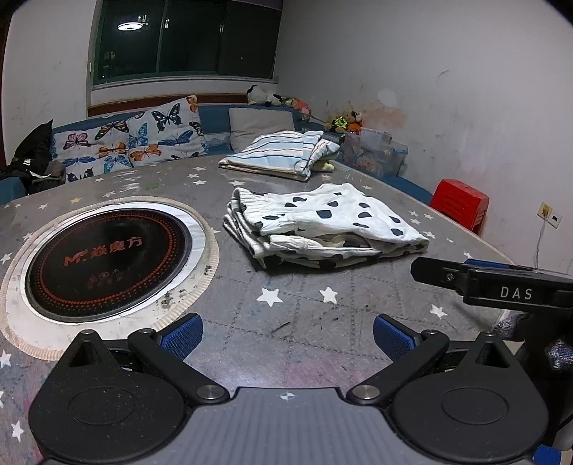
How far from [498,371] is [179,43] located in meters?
3.16

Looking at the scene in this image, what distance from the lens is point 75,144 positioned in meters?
1.28

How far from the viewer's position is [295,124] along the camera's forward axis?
2.31 meters

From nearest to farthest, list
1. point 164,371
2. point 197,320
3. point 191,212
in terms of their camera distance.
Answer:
point 164,371 → point 197,320 → point 191,212

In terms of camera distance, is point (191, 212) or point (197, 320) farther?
point (191, 212)

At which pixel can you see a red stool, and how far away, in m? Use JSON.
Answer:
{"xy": [460, 205], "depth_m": 1.255}

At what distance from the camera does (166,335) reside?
0.10 meters

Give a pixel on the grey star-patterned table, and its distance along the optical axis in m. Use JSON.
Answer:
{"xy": [294, 315], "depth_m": 0.241}

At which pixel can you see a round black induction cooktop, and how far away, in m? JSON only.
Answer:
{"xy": [104, 257], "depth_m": 0.273}

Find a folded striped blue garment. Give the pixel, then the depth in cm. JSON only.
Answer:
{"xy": [282, 155], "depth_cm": 55.7}

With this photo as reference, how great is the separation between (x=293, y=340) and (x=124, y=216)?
1.066 ft

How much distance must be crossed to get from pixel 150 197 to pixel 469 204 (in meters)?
1.47

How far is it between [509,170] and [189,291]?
1.79 metres

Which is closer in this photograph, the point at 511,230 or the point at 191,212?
the point at 191,212

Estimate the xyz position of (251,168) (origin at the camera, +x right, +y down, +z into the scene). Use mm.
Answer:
(-80, -178, 558)

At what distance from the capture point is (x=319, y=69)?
2.20 metres

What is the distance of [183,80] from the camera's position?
212.7 cm

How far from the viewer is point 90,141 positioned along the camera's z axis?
4.397ft

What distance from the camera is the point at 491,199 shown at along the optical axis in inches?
52.08

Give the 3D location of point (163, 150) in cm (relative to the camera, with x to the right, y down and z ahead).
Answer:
(-90.0, -71.9, 166.4)

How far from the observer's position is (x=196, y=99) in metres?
1.71
